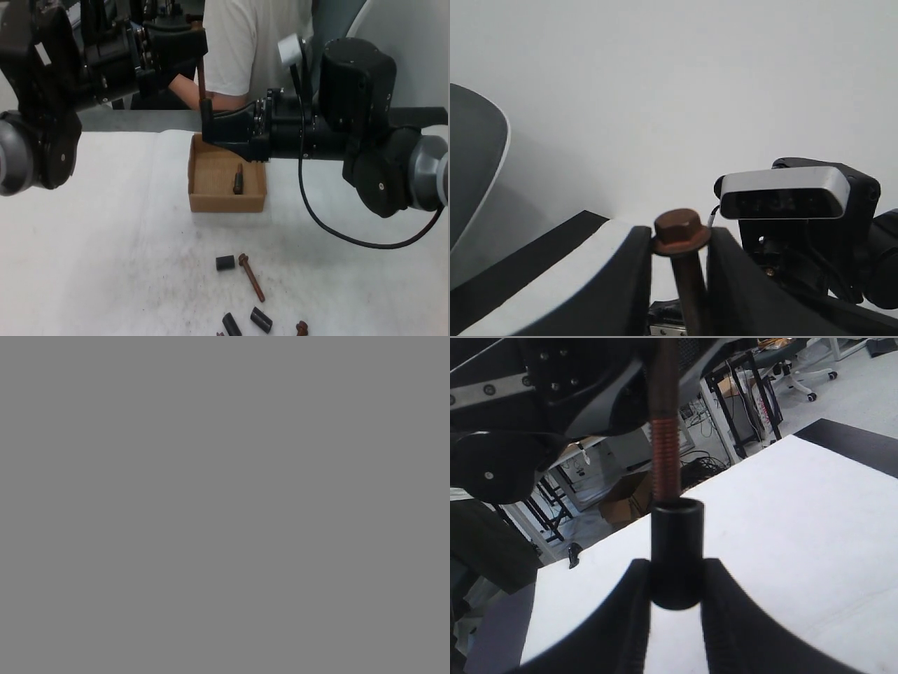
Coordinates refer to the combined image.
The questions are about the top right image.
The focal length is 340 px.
distance from camera to the bolt located at [677, 228]: 10.6 cm
distance from camera to pixel [507, 230]: 85.4 cm
distance from camera to pixel [695, 232]: 10.9 cm
